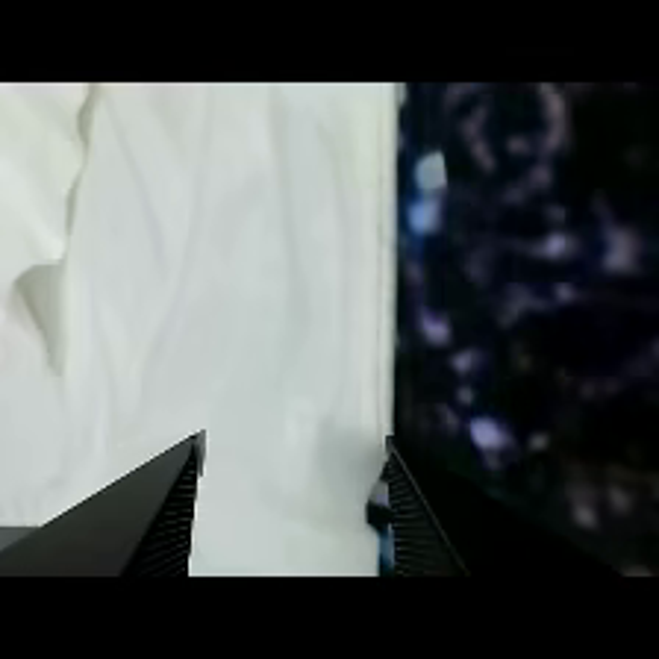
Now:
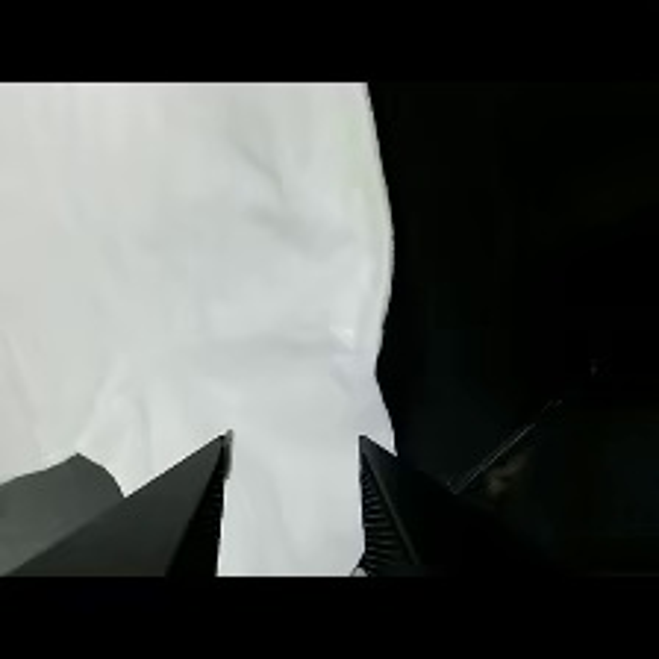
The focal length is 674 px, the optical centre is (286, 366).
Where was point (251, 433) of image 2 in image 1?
out of view
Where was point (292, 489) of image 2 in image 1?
out of view
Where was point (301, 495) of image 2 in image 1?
out of view
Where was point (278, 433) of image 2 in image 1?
out of view
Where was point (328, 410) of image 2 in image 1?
out of view
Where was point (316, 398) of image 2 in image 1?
out of view
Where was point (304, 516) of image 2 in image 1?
out of view
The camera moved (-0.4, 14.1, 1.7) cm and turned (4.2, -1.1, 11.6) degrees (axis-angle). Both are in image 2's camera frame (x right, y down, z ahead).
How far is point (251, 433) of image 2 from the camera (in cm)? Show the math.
Match in image 1: out of view, so can't triangulate
Estimated depth ≈ 28.9 cm
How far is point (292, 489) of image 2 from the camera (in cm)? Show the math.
Match in image 1: out of view, so can't triangulate
Estimated depth ≈ 27.7 cm
